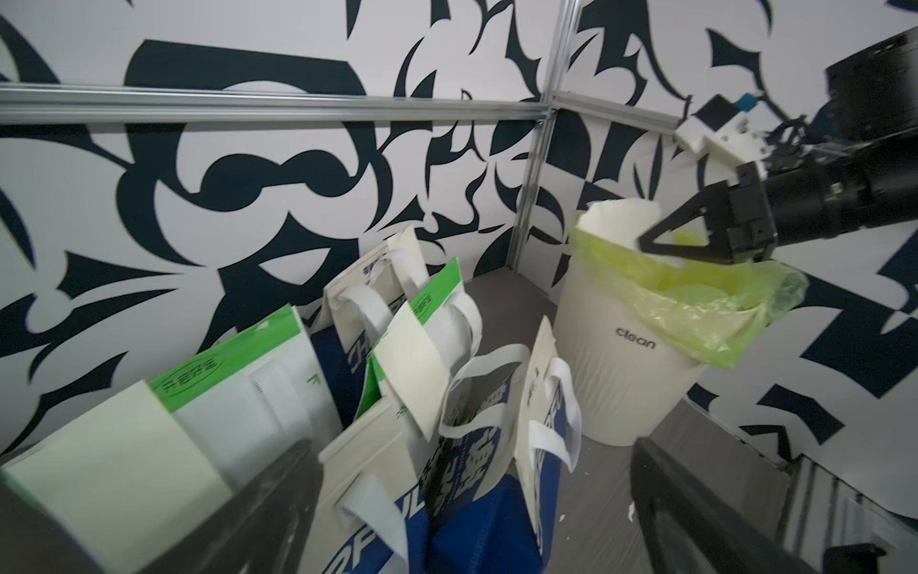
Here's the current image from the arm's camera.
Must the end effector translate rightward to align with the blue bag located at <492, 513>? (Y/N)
Y
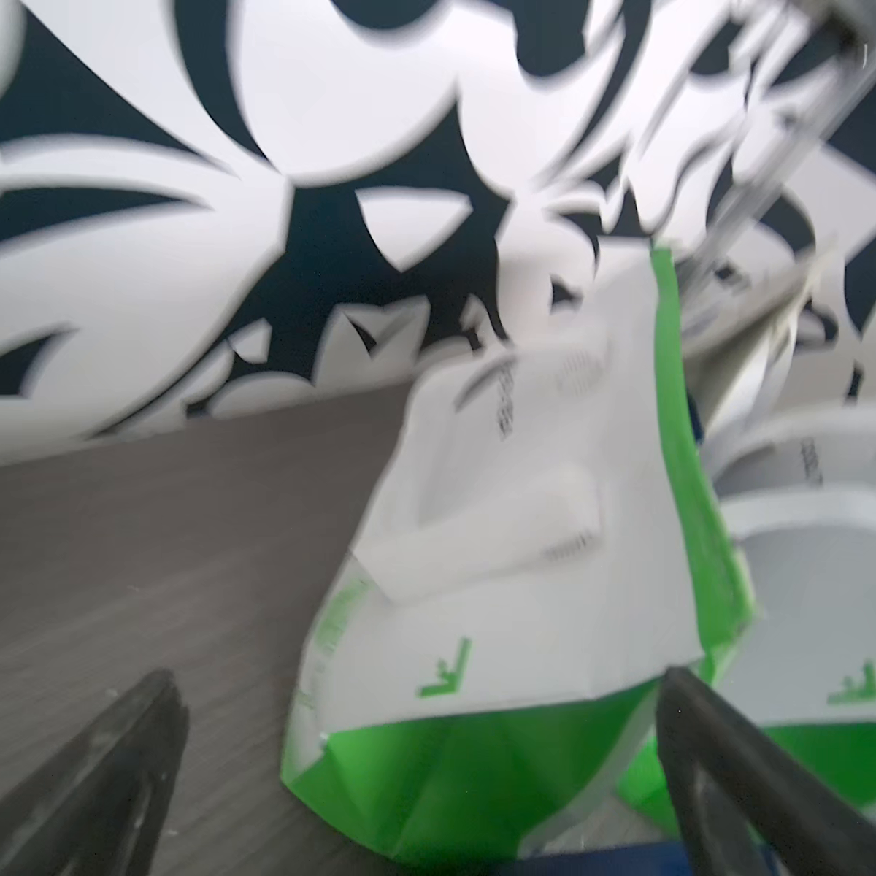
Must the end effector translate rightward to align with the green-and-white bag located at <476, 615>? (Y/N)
Y
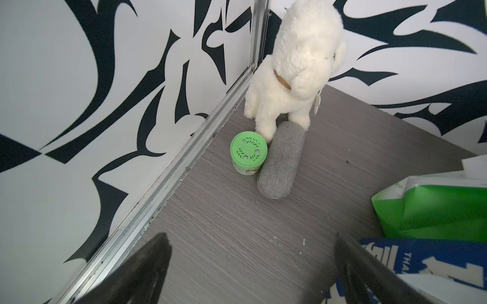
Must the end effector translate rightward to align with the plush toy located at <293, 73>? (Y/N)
Y
